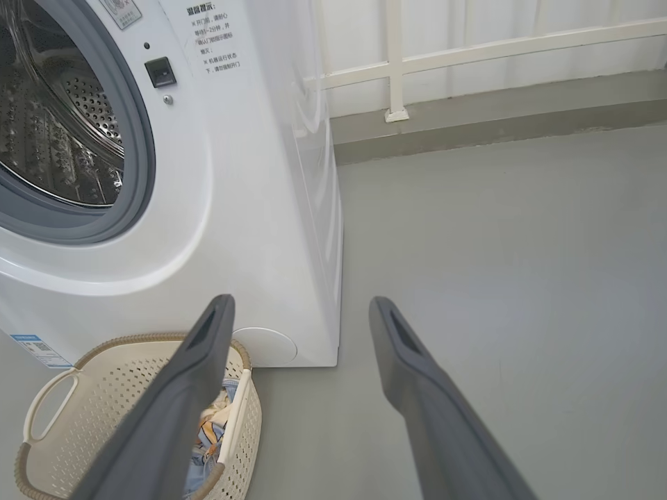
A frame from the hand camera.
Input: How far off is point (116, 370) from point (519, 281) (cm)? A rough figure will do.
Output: 70 centimetres
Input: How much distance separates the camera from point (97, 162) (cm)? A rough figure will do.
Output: 57 centimetres
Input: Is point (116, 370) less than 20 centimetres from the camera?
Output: No
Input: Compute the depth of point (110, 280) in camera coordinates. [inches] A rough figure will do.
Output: 18 inches
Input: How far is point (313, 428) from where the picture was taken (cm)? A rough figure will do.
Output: 49 centimetres
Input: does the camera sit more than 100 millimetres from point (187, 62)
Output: Yes
